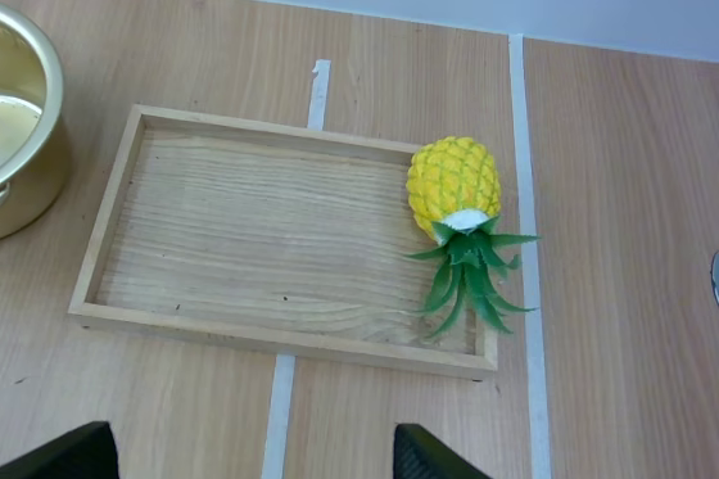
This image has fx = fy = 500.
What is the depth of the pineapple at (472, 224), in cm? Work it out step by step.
Actual span ≈ 11.0 cm
Opposite edges: (468, 138), (478, 313)
Span in the image = √((478 - 468)² + (313 - 138)²) = 175 px
Distance from the camera = focal length · actual span / span in the image = 500 · 11.0 / 175 = 31.4 cm
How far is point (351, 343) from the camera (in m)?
0.303
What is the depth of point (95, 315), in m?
0.297
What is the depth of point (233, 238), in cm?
33.7
